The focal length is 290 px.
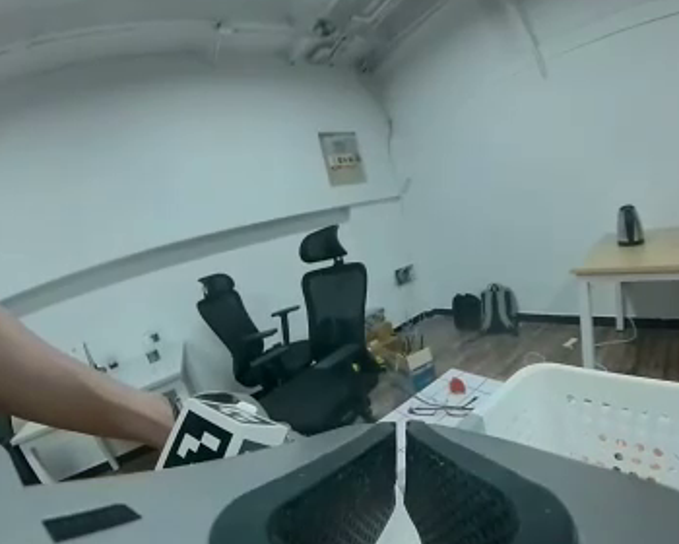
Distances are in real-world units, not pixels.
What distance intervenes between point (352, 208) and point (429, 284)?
48.35 inches

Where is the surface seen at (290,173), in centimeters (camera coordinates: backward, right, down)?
(-265.3, -46.6, -89.0)

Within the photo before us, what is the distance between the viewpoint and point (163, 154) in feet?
7.068

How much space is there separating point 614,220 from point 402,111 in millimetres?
2348

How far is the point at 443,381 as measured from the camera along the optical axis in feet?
2.005

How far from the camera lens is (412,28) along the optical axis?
235.8 cm

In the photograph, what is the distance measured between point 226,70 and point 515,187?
9.005ft

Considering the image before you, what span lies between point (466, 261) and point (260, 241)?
1.962 m

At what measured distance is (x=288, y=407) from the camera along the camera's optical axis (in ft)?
4.557

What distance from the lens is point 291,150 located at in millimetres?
2661

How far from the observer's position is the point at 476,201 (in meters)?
2.476

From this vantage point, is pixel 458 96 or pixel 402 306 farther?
pixel 402 306

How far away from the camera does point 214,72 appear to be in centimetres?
231.4

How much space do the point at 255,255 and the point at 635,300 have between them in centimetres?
307.9

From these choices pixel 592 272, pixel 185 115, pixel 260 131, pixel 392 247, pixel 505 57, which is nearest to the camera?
pixel 592 272

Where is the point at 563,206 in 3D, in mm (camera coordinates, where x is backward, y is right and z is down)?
(-1811, 1692, -523)

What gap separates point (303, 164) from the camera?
2.716m

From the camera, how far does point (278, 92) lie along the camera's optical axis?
2596mm

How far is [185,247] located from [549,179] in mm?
2928

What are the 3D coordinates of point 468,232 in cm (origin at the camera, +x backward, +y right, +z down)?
(-263.2, 123.4, -39.6)

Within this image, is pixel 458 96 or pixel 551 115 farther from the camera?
pixel 458 96

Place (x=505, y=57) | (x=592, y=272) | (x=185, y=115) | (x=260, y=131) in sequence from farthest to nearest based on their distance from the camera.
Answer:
(x=260, y=131)
(x=185, y=115)
(x=505, y=57)
(x=592, y=272)

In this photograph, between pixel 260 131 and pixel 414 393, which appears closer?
pixel 414 393
